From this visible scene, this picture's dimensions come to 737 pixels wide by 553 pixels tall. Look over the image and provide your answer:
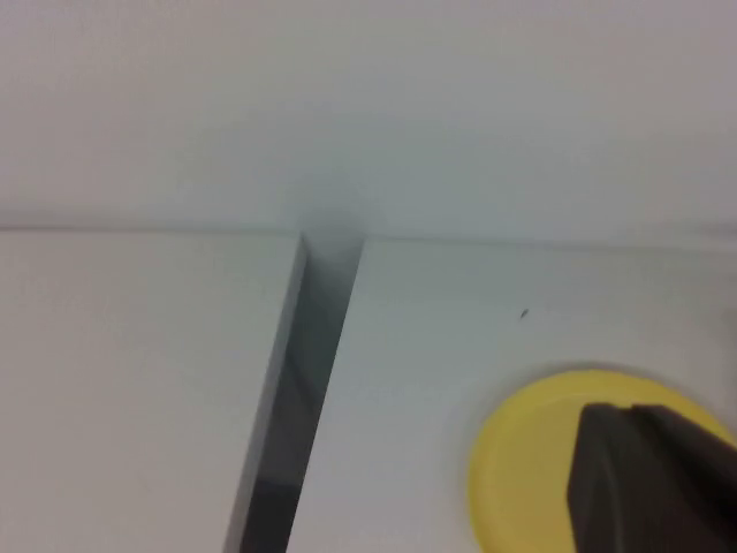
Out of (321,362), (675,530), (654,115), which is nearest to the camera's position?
(675,530)

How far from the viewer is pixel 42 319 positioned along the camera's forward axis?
649mm

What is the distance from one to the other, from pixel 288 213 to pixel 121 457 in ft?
0.840

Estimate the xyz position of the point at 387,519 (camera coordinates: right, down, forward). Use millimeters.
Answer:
(16, 160, 494)

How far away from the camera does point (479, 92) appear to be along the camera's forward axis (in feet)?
1.629

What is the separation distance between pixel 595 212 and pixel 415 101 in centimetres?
18.1

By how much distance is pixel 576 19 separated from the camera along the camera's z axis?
1.437 ft

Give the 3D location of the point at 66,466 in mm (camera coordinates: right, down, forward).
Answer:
(-228, 133, 540)

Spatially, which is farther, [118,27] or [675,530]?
[118,27]

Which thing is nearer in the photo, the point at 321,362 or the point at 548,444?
the point at 548,444

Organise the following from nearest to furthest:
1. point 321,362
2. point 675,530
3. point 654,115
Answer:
point 675,530, point 654,115, point 321,362

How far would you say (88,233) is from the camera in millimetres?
716

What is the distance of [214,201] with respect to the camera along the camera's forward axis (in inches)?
25.60

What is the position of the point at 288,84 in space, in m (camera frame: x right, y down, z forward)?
(-0.056, -0.154, 0.519)

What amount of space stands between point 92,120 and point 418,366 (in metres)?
0.340

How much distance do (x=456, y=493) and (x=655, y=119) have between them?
0.297 m

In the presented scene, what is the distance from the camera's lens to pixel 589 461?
10.5 cm

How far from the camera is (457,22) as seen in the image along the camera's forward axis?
0.455m

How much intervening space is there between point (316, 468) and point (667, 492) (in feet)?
1.516

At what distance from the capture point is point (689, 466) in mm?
91

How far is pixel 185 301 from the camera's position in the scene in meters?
0.637

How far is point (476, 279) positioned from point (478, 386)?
108 mm

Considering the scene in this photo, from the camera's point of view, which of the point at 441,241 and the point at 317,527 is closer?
the point at 317,527
